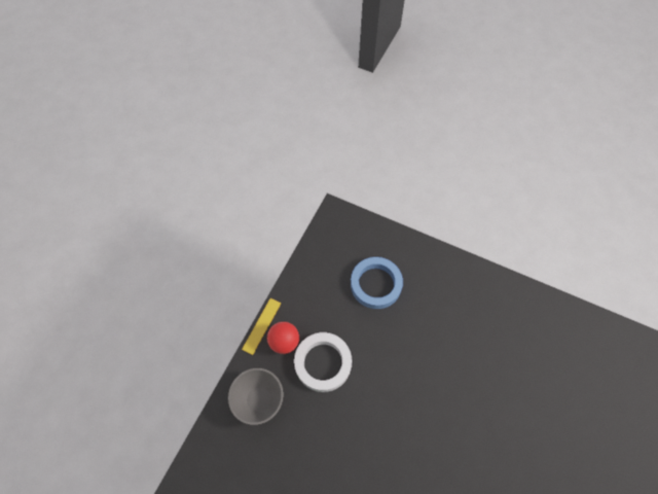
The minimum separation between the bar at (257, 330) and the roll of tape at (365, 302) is 15.0 centimeters.
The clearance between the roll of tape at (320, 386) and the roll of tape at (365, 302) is 9.0 centimeters.
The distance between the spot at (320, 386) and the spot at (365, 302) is 18.9 centimeters.
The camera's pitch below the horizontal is 64 deg.
